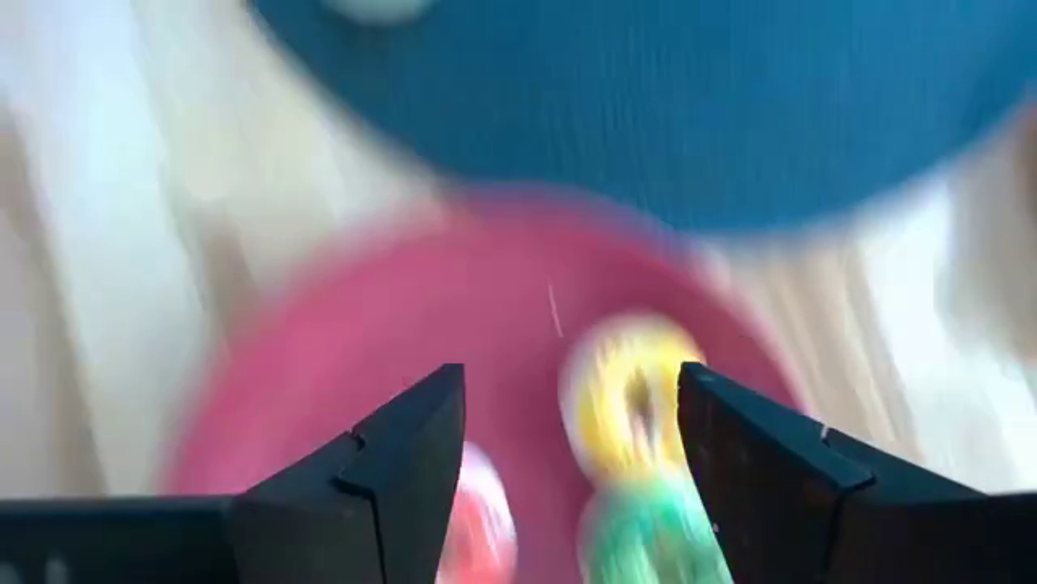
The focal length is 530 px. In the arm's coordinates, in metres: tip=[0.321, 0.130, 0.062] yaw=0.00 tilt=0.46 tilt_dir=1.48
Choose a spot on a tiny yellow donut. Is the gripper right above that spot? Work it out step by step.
Tiny yellow donut: pixel (631, 398)
Where the gripper would land: (546, 370)
Gap right in the picture ~ 0.024 m
Gap up in the picture ~ -0.007 m
Picture right, in the arm's axes = (cos(yaw), sin(yaw)) = (cos(0.00), sin(0.00)) = (1.000, 0.000)
Picture up, in the arm's axes = (-sin(yaw), cos(yaw)) = (0.000, 1.000)
Move = gap right * picture right + gap up * picture up = 0.024 * (1.000, 0.000) + (-0.007) * (0.000, 1.000) = (0.024, -0.007) m
Target = tip + move = (0.321, 0.130) + (0.024, -0.007) = (0.345, 0.123) m
Distance to move = sqrt(0.024**2 + (-0.007)**2) = 0.025 m
Lined up (within 0.02 m)? 0.025 >= 0.02, so no
